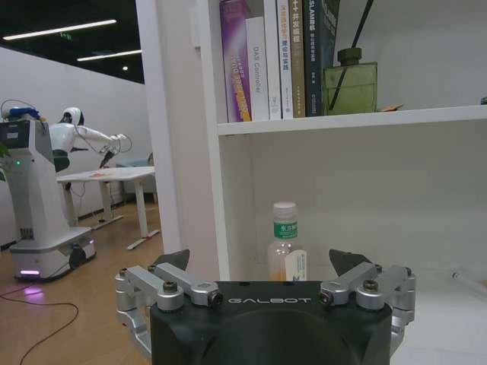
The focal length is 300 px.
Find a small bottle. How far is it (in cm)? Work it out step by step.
Location: (284, 211)
Edge pixels: (274, 240), (295, 243)
Span in the image = sqrt((295 - 274)**2 + (243 - 240)**2) = 21 px
Actual span ~ 3.7 cm
Depth = focal length * actual span / span in the image = 300 * 3.7 / 21 = 52.9 cm
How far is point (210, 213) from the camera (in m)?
0.783
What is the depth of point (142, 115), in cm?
555.2
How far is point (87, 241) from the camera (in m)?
2.766
